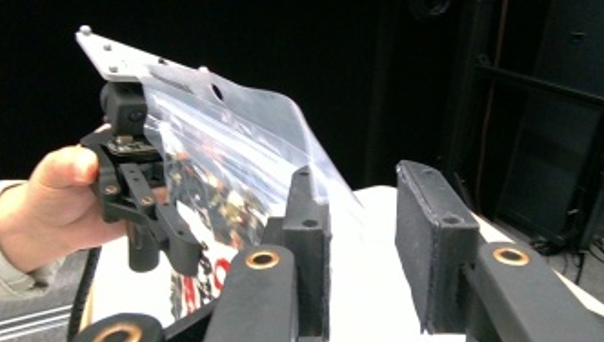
Verify: the spot at pixel 402,10 has smaller depth from the camera than the bag at 226,159.
Answer: no
how far away is the spot at pixel 446,84 from the camera in this shot
Answer: 160.5 cm
Which is more close to camera, the spot at pixel 219,210 or the spot at pixel 603,226?
Answer: the spot at pixel 219,210
From the camera, how far is the spot at pixel 197,17?
Answer: 114.0 cm
Please give distance of the bag at 226,159 from the spot at pixel 197,17.
Answer: 108.1 cm
How far back from the lens is the spot at pixel 186,22?
Answer: 113.6 cm
What is the distance between the camera and the spot at pixel 135,110?
Answer: 26.2 cm
